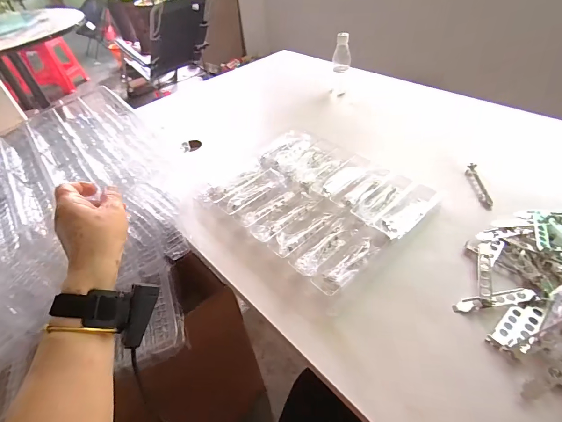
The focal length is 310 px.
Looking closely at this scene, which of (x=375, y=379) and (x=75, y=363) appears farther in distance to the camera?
(x=375, y=379)

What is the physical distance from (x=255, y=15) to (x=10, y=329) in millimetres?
2422

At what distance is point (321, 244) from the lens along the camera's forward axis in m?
0.55

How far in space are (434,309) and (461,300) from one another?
0.134 ft

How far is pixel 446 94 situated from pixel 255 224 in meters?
0.70

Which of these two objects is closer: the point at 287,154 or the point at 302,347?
the point at 302,347

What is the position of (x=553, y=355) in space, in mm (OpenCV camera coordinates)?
(347, 183, 391)

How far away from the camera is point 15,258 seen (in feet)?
1.33

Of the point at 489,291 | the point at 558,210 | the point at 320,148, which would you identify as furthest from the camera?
the point at 320,148

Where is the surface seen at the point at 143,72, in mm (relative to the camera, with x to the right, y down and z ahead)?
(-1019, -1026, 2279)

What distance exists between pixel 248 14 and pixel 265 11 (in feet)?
0.53

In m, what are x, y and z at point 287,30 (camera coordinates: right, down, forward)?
(0.045, -1.301, 2.217)

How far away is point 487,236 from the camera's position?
1.733 ft

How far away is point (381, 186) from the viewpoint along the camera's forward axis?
0.65 metres

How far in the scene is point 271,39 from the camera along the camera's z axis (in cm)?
229.2

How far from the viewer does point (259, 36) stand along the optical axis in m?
2.32

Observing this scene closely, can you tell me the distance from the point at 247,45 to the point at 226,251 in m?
2.31

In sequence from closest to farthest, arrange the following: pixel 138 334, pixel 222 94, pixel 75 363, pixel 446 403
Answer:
pixel 75 363
pixel 138 334
pixel 446 403
pixel 222 94

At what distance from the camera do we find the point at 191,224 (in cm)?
62.0

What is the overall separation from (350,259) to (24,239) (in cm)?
47.6

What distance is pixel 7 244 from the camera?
40.7 cm

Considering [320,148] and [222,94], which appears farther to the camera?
[222,94]

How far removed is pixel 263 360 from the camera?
116.6 centimetres
